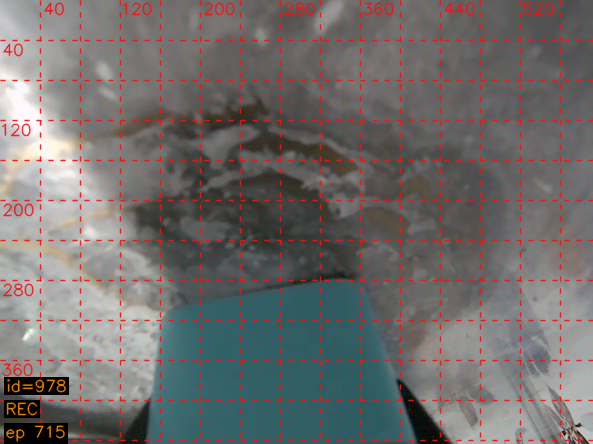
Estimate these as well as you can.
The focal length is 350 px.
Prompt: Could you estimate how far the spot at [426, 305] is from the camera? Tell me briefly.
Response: It's about 99 mm away.

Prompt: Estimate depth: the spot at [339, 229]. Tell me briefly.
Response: Roughly 65 mm from the viewpoint.

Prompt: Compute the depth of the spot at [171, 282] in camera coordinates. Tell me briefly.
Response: The depth is 68 mm.

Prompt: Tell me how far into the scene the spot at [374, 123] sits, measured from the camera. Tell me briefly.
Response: Depth: 51 mm.

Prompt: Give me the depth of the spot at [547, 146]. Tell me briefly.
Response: It's roughly 63 mm from the lens.

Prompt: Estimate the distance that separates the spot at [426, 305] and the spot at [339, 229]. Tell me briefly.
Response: Somewhere around 48 mm.

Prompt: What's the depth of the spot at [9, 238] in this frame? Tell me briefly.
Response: Depth: 54 mm.

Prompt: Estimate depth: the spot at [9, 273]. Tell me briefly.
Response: Estimated at 59 mm.

